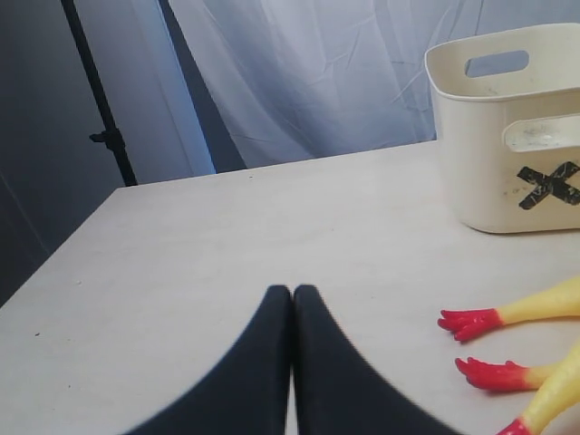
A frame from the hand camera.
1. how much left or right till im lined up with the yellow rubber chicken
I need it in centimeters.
15.2 centimetres to the right
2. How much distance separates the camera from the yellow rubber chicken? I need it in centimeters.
About 25.9 centimetres
